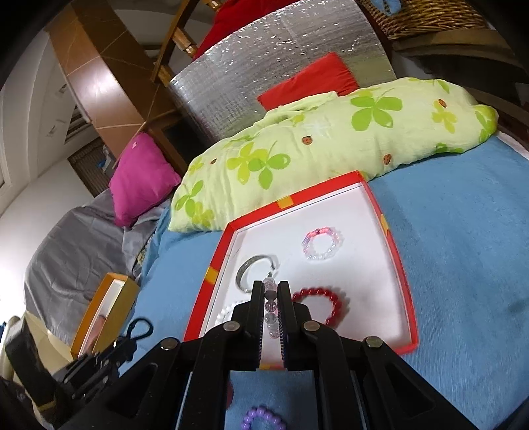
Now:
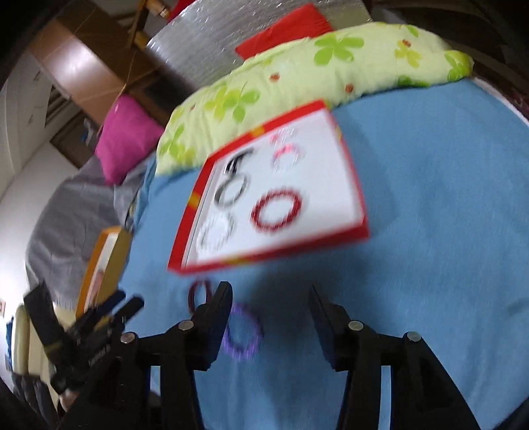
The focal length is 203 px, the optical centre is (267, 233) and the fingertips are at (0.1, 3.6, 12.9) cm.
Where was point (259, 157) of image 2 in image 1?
[288, 234]
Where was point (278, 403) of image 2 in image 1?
out of view
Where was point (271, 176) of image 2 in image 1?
[304, 263]
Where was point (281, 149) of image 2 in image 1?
[315, 231]
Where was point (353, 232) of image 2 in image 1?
[402, 350]
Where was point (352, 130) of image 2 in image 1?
[393, 210]
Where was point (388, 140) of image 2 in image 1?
[432, 226]
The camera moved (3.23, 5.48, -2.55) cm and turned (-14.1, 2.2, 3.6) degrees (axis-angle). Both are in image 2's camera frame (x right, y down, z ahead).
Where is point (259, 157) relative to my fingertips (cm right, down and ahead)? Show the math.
Same point in image 1: (288, 234)
Lens distortion: too large to triangulate
Estimated depth ~ 33.1 cm
Right of the camera ~ -1.5 cm
Down from the camera ~ -13.0 cm
Offset = (right, down, depth) - fingertips = (-1.5, -13.0, 33.1) - (0.1, 3.6, 12.9) = (-1.6, -16.6, 20.2) cm
Would closing now pinch that exact spot? no
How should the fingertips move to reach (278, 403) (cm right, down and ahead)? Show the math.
Same point in image 1: out of view, so can't triangulate
Estimated depth ~ 13.2 cm
Right of the camera ~ 0.9 cm
Down from the camera ~ 14.9 cm
Offset = (right, down, depth) - fingertips = (0.9, 14.9, 13.2) - (0.1, 3.6, 12.9) = (0.8, 11.3, 0.3) cm
Would closing now pinch that exact spot? no
